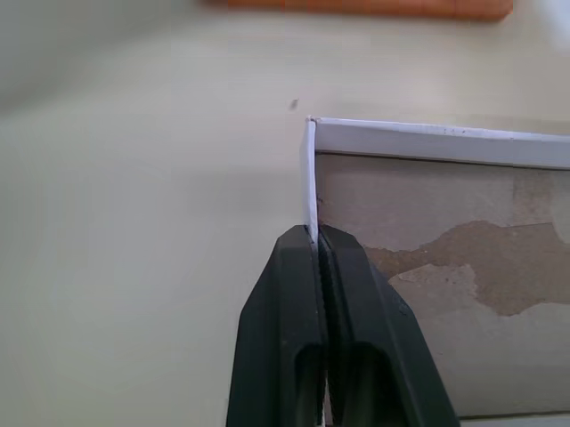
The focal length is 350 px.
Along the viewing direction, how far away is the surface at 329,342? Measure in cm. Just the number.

6.3

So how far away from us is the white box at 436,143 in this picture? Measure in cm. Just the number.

10.8

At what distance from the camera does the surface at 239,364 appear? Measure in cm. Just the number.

5.8

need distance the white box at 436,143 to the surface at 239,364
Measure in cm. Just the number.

8.8

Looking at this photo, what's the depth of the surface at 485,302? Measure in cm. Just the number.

10.8

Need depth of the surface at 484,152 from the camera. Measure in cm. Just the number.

11.4

